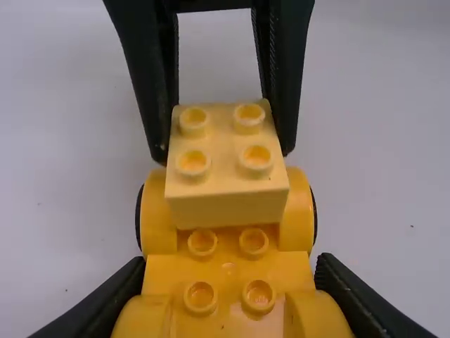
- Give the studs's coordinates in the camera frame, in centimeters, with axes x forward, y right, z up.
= (8.7, -0.9, -2.2)
